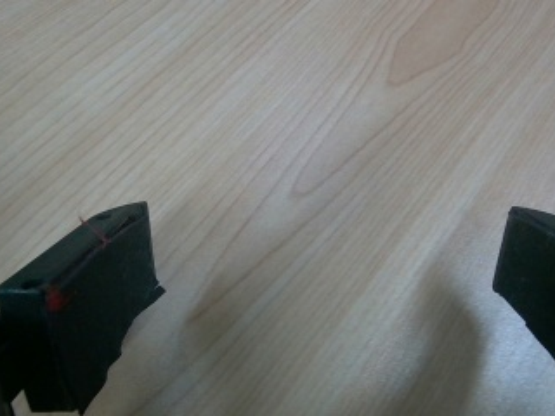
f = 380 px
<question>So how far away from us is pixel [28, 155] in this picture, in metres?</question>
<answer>0.143</answer>
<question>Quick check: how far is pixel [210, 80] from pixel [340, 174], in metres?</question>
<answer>0.067</answer>
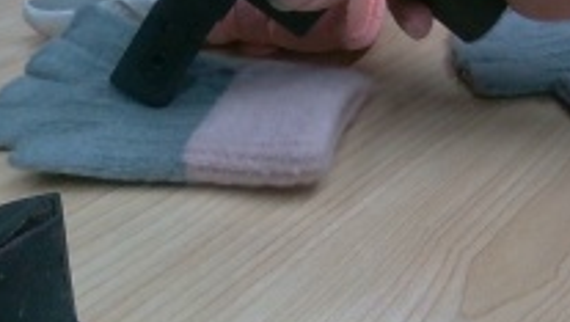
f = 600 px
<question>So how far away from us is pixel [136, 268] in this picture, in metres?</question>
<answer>0.186</answer>
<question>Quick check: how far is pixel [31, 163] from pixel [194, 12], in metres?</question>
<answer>0.084</answer>
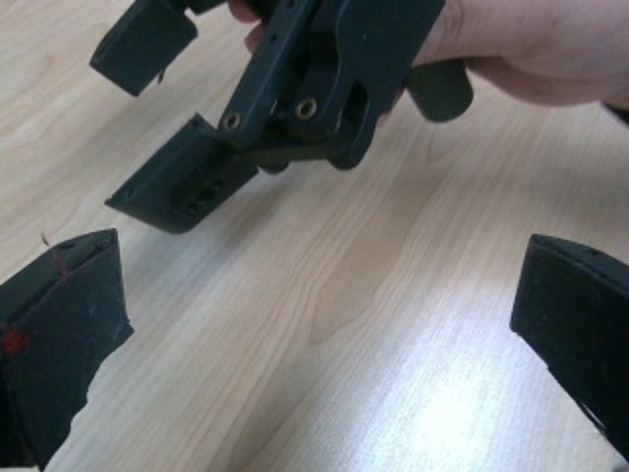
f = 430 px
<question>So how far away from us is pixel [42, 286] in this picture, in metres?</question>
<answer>0.064</answer>
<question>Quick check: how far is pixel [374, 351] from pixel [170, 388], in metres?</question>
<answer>0.088</answer>
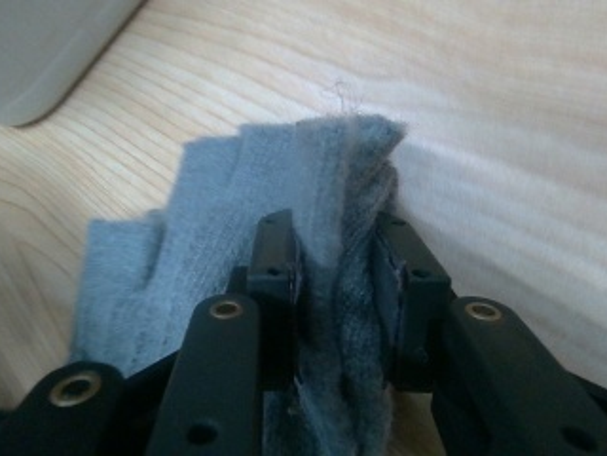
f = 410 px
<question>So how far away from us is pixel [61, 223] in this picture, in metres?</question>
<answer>0.165</answer>
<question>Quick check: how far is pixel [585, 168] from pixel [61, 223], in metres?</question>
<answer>0.183</answer>
